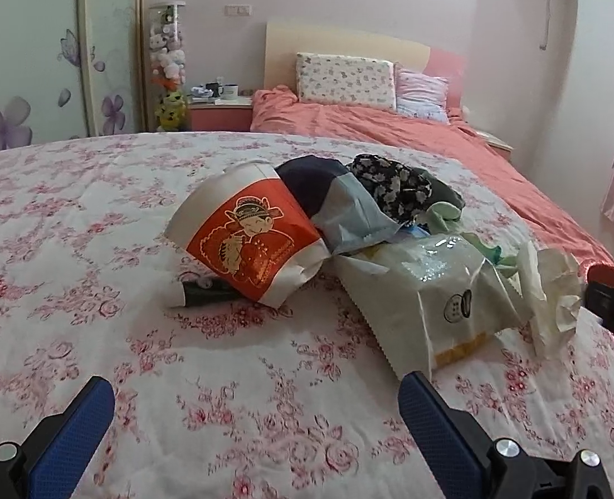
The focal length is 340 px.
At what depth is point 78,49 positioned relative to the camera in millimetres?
1206

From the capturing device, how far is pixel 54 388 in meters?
0.137

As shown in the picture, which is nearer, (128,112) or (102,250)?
(102,250)

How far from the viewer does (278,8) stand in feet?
6.463

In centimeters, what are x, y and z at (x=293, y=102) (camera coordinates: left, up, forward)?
(6.0, 90.1, 197.0)

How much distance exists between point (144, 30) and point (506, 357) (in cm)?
261.0

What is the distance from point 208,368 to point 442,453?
0.431 ft

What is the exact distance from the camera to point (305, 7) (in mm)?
1987

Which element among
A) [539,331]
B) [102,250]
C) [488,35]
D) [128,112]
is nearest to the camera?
[539,331]

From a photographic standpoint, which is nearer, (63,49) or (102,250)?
(102,250)

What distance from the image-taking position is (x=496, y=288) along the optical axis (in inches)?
8.35

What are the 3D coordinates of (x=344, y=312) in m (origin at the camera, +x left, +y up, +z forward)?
(-0.025, -0.041, 0.223)

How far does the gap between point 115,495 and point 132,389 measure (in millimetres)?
60

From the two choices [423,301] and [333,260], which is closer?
[423,301]

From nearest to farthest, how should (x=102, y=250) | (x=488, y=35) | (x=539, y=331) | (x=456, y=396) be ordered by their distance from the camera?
(x=456, y=396) → (x=539, y=331) → (x=102, y=250) → (x=488, y=35)

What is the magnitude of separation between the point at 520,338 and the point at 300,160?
0.738 ft

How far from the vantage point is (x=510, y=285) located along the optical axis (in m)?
0.221

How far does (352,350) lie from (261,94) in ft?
7.013

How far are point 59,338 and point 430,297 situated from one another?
0.222 m

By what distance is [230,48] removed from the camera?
2095mm

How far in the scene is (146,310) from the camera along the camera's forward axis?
0.197 metres

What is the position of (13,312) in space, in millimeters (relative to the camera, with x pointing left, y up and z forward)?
(201, -40, 171)

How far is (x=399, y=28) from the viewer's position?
2.114 metres
